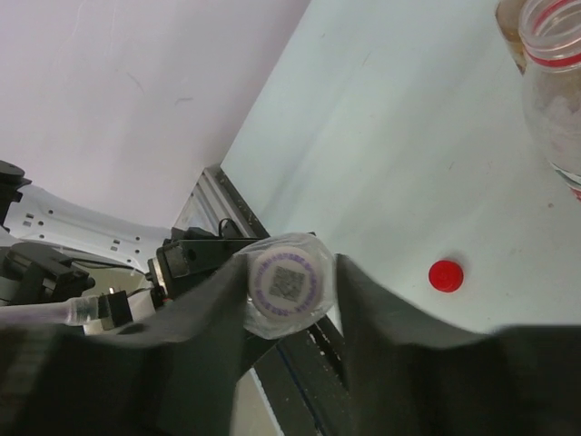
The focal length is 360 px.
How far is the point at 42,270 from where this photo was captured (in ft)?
0.857

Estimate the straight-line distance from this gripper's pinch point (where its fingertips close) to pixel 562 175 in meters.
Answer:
0.181

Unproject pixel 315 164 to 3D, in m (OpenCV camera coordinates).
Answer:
(0.033, -0.086, 0.555)

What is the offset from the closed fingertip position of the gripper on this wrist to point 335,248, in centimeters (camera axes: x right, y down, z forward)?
(5.6, 2.1, 33.0)

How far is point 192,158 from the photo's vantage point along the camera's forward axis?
0.810 m

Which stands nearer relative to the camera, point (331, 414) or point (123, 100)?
point (331, 414)

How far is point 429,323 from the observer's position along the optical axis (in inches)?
3.06

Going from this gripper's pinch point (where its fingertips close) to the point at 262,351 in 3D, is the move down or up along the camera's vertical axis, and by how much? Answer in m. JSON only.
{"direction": "down", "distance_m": 0.077}

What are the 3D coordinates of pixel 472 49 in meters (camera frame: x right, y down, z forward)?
(0.204, -0.195, 0.401)

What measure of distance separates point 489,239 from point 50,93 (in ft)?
2.385

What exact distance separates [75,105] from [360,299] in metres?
0.738

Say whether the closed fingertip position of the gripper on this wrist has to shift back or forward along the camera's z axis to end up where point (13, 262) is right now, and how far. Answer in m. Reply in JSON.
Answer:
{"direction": "forward", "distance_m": 0.114}

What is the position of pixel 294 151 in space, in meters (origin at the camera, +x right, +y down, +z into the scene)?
(0.000, -0.117, 0.602)

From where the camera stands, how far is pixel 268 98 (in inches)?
28.06

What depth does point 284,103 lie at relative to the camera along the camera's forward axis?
26.19 inches

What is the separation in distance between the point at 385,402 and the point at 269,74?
799mm

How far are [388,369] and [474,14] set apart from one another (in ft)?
1.565

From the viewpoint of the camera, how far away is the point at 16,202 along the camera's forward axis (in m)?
0.432

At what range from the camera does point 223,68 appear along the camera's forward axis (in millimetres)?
735

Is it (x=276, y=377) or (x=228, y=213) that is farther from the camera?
(x=228, y=213)

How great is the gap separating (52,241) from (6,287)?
0.224 meters

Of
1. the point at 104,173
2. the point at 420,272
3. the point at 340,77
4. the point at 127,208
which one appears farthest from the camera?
the point at 127,208

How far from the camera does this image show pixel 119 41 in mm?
629

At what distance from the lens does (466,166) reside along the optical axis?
0.372 m

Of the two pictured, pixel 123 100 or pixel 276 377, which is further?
pixel 123 100

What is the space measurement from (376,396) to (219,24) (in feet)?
2.479

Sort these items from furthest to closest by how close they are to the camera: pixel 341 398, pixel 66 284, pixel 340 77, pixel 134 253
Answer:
pixel 340 77 > pixel 134 253 > pixel 341 398 > pixel 66 284
